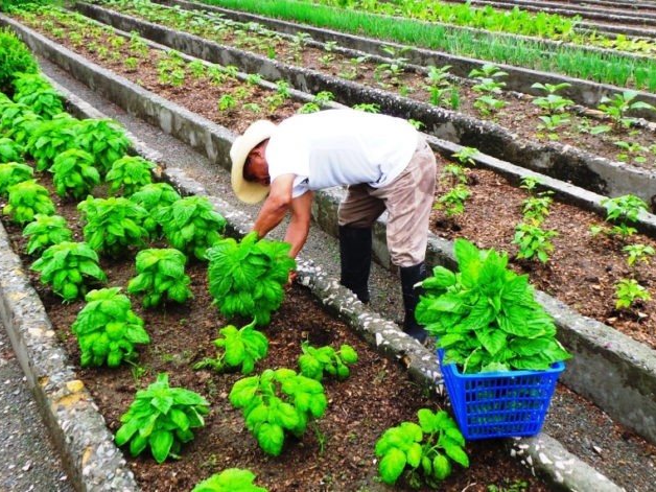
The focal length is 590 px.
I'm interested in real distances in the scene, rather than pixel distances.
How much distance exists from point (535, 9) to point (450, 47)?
509cm

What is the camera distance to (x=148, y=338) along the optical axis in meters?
3.11

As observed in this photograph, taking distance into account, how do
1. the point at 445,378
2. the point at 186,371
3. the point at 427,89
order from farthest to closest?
1. the point at 427,89
2. the point at 186,371
3. the point at 445,378

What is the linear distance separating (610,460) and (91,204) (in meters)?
3.47

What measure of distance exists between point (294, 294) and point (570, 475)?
1.87 m

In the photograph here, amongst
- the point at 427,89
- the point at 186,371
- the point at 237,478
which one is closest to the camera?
the point at 237,478

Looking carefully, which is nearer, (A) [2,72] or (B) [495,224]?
(B) [495,224]

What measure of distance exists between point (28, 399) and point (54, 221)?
123 cm

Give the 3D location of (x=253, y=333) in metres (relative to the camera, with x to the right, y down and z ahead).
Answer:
(-0.36, 0.43, 2.89)

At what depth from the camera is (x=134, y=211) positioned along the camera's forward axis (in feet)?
13.1

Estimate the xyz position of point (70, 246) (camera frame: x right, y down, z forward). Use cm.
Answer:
(-154, 0, 356)

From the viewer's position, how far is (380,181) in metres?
3.43

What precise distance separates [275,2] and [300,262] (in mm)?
11789

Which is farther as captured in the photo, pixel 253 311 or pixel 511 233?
pixel 511 233

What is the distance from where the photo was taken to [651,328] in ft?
11.1

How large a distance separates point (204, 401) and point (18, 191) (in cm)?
273

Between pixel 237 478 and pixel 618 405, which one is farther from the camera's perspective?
pixel 618 405

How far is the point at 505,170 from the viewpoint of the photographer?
521cm

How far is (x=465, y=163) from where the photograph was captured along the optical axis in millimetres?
5543

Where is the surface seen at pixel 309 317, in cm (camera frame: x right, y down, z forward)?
(-11, 41, 342)

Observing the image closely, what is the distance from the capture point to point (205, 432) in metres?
2.66

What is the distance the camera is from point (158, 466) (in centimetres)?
248

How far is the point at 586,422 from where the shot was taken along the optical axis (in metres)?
3.17
